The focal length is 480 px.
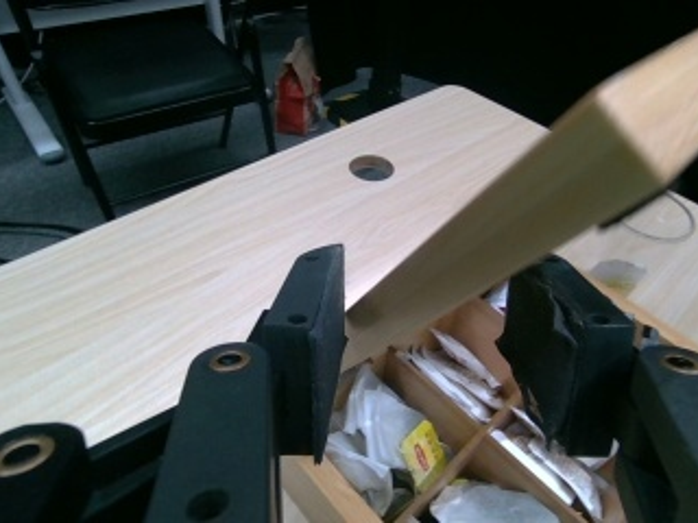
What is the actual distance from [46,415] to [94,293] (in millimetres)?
102

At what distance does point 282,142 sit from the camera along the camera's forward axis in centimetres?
163.2

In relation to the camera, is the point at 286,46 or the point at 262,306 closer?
the point at 262,306

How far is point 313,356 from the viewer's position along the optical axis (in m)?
0.075

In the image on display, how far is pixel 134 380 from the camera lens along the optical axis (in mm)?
336

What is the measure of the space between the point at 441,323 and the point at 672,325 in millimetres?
231

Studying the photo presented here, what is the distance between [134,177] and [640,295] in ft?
4.723

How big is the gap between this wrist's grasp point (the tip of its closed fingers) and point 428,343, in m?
0.189

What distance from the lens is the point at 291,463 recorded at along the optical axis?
0.237m

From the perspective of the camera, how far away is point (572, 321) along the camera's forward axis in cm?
7.3

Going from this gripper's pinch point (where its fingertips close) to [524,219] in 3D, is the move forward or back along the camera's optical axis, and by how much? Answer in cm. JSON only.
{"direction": "back", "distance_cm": 5.2}

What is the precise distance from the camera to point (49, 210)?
1385mm

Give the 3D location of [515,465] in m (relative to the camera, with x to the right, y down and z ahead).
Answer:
(0.082, 0.100, 0.226)

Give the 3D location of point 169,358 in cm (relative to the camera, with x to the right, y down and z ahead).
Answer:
(-12.7, 6.9, 34.9)

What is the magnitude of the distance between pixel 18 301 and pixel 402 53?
1.439m

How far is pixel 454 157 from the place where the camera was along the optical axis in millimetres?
544

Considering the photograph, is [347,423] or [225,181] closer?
[347,423]

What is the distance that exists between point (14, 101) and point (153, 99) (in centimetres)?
95.0

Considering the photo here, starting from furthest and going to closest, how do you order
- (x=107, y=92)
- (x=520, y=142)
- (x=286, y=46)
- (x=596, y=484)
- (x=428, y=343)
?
(x=286, y=46) → (x=107, y=92) → (x=520, y=142) → (x=428, y=343) → (x=596, y=484)

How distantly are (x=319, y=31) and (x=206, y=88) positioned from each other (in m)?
0.589

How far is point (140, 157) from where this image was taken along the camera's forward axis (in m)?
1.549

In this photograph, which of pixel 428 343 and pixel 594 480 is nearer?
pixel 594 480

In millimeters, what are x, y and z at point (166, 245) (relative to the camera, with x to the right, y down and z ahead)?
(-158, -14, 429)

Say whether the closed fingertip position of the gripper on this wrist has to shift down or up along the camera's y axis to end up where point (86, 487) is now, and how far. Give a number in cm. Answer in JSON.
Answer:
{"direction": "down", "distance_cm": 2.0}

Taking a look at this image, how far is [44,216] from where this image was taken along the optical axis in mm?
1367

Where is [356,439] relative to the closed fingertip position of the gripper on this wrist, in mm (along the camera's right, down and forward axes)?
(-15, 81, 123)

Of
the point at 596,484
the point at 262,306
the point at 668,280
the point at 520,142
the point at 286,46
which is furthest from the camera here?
the point at 286,46
